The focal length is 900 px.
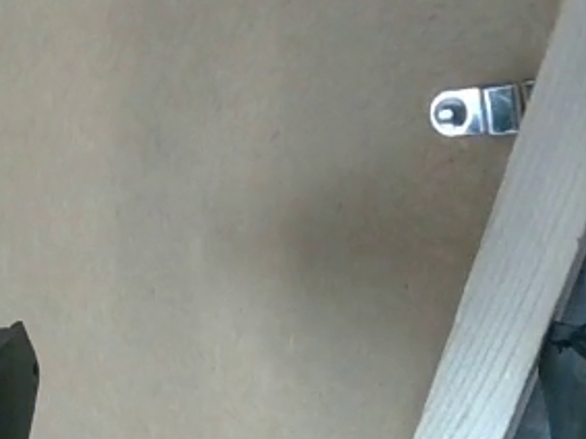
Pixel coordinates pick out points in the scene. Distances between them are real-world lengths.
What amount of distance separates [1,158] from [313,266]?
0.086 m

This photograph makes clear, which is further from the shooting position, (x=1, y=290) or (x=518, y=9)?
(x=1, y=290)

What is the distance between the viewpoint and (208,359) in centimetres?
19.9

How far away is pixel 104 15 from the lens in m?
0.195

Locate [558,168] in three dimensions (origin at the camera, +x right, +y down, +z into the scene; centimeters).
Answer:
(4.5, -0.9, 15.4)

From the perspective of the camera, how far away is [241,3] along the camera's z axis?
0.179m

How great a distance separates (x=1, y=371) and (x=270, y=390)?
0.075m

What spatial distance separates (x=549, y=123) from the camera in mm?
153

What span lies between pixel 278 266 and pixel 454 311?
3.8 cm

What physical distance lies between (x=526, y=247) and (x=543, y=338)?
17 millimetres

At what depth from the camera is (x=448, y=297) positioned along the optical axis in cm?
17.1

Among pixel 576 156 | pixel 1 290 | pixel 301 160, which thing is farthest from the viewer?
pixel 1 290

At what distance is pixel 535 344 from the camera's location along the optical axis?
0.161 meters

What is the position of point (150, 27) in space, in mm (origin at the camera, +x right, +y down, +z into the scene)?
(-30, -40, 190)

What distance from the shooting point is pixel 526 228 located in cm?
15.8

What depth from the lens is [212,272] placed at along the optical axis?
0.195 m

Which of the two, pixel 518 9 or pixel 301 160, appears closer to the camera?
pixel 518 9

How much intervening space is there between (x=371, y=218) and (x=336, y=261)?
12 mm

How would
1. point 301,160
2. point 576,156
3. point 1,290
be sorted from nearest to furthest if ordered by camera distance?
point 576,156 → point 301,160 → point 1,290

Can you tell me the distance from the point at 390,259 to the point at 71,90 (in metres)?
0.083

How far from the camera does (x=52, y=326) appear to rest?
0.219 metres

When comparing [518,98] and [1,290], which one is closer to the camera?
[518,98]

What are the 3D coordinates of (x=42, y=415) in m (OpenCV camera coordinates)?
(-0.064, 0.050, 0.227)
